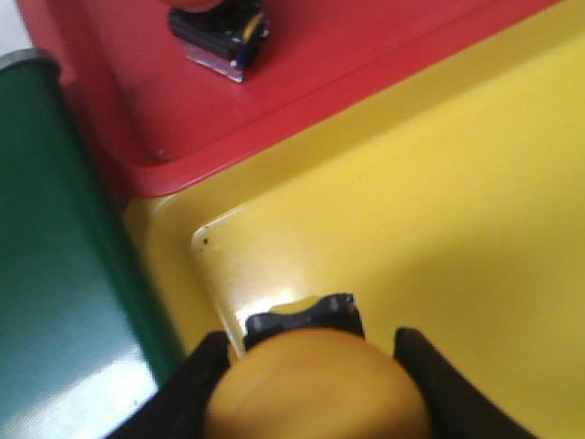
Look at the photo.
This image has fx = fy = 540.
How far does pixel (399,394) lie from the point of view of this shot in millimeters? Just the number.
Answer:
84
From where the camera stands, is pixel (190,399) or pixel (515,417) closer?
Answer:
pixel (190,399)
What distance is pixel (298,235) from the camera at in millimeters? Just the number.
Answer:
264
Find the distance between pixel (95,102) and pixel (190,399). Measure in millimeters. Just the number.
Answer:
198
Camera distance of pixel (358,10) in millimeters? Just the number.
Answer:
282
